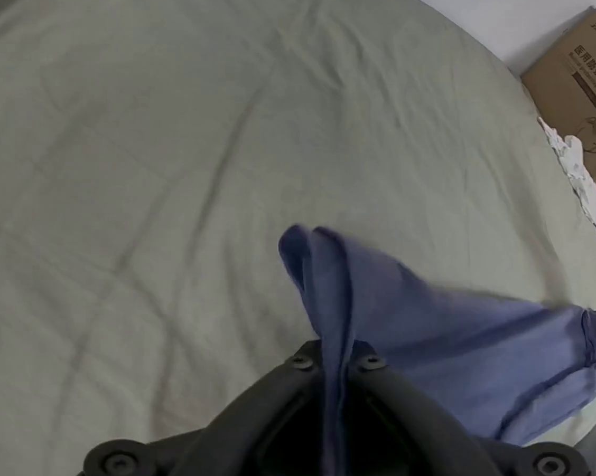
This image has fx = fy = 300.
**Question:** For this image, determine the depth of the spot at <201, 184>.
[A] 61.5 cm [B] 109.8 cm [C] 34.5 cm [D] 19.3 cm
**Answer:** [D]

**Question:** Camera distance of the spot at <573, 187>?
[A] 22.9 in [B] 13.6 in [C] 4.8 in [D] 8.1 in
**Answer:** [A]

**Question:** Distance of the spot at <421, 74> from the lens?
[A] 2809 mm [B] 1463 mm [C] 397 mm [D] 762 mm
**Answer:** [C]

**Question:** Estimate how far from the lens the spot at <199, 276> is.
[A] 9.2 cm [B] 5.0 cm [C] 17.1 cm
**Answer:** [C]

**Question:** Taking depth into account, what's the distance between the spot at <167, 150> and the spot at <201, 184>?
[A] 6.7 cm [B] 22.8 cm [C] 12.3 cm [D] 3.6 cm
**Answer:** [D]

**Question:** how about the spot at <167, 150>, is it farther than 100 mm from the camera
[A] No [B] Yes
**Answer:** [B]

